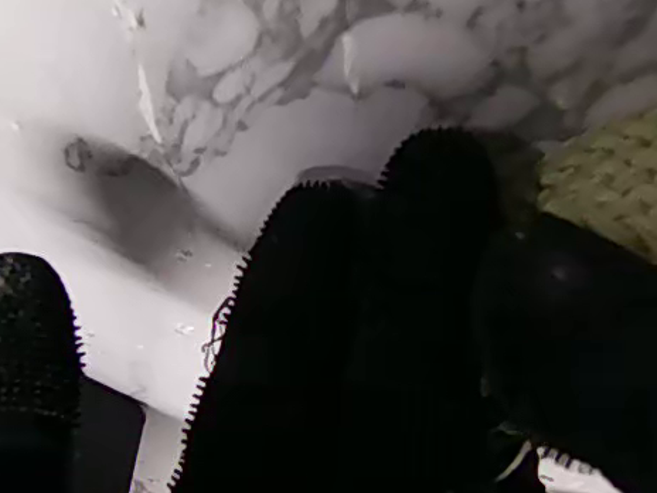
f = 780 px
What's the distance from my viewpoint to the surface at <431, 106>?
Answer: Seen from the camera, the surface at <431, 106> lies at a depth of 118 millimeters.
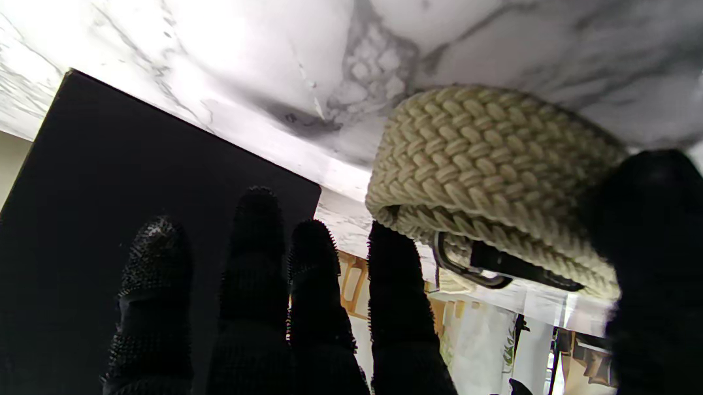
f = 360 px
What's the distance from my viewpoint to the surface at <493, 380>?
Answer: Seen from the camera, the surface at <493, 380> lies at a depth of 1311 millimeters.
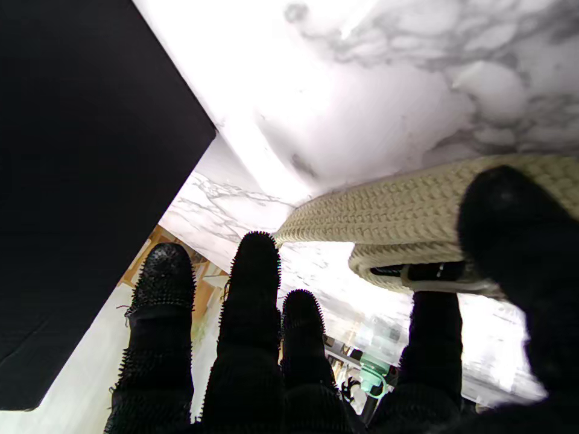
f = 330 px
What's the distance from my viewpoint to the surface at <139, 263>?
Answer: Seen from the camera, the surface at <139, 263> lies at a depth of 771 millimeters.
